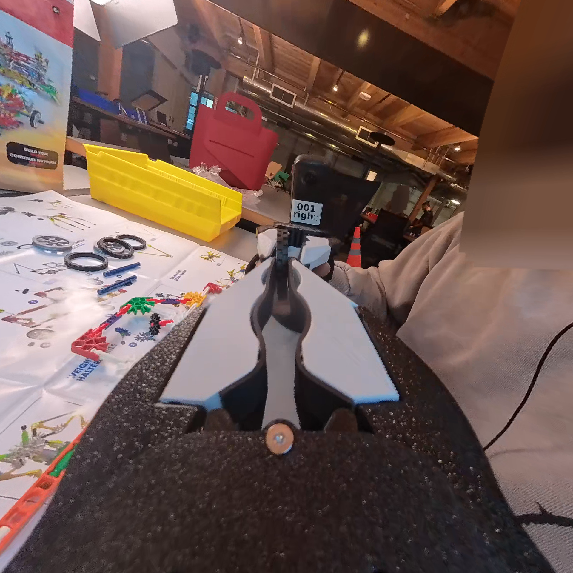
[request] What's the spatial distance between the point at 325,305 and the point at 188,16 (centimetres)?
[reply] around 736.1cm
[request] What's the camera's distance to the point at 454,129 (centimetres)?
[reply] around 497.4cm
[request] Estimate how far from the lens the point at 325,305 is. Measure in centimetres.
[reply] around 9.7cm
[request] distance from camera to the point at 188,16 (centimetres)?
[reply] around 475.6cm
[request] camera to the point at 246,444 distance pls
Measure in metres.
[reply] around 0.051m
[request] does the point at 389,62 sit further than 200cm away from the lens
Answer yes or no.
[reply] yes
